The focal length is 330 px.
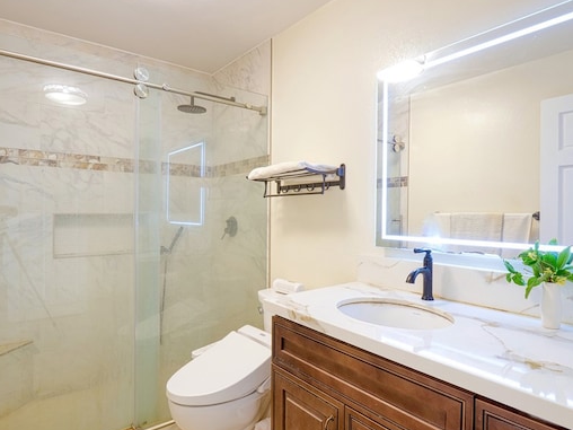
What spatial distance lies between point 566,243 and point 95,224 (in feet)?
7.88

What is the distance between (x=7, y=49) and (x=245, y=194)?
157cm

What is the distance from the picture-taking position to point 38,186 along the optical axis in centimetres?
207

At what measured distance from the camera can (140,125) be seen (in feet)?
6.64

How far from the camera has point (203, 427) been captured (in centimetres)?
139

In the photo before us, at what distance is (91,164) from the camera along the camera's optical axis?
2232 mm

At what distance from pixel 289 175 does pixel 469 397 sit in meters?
1.27

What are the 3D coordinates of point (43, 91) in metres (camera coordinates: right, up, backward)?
(-1.45, 0.73, -2.06)

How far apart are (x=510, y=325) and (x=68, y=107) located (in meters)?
2.54

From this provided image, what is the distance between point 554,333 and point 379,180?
2.78 ft

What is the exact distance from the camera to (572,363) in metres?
0.68

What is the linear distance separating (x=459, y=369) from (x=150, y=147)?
6.36 feet

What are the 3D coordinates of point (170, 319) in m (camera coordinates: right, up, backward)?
(-0.71, -0.65, -2.10)

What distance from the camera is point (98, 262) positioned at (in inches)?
86.8

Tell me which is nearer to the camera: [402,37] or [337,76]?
[402,37]

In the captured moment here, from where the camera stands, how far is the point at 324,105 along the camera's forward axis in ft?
5.86

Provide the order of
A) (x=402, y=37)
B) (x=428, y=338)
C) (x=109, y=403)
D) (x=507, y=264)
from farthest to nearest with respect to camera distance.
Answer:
1. (x=109, y=403)
2. (x=402, y=37)
3. (x=507, y=264)
4. (x=428, y=338)

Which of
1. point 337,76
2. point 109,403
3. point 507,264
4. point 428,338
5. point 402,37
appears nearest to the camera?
point 428,338

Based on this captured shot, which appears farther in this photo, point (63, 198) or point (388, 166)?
point (63, 198)

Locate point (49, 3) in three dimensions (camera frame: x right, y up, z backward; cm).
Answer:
(-129, 115, -189)

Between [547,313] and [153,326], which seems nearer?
[547,313]

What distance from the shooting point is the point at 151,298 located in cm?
203

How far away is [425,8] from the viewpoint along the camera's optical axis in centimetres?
135
